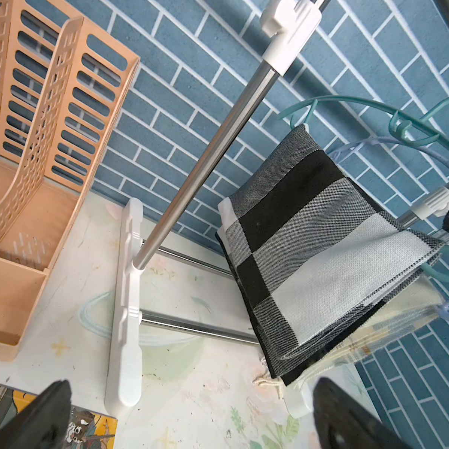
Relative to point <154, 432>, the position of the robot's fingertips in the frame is higher.
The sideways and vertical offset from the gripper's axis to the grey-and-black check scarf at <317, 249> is 0.183 meters right and 0.086 meters down.
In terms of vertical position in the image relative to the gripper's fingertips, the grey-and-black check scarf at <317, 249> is further up.
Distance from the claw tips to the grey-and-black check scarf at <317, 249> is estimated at 0.326 meters.
